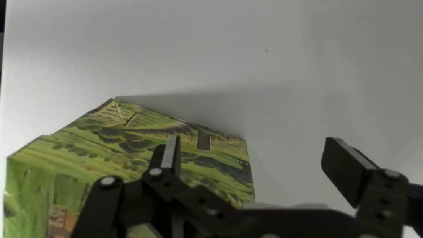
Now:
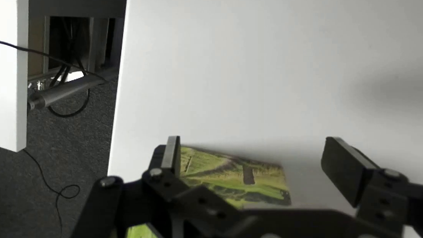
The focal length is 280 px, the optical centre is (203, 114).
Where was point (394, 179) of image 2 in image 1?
on the gripper
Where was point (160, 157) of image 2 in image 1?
on the gripper
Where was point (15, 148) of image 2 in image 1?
out of view
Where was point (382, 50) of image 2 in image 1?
hidden
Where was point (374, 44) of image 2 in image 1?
hidden
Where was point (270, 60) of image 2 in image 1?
hidden
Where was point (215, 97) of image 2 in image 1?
hidden
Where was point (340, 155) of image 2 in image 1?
on the gripper
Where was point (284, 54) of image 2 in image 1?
hidden
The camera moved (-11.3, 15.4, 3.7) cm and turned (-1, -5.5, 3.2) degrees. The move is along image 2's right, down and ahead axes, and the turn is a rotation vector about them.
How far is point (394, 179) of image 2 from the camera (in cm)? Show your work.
Same point in image 1: it moves with the camera, so can't triangulate
Depth by eye ≈ 11.4 cm
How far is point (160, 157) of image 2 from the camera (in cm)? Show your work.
Same point in image 1: it moves with the camera, so can't triangulate
Depth by eye ≈ 13.5 cm
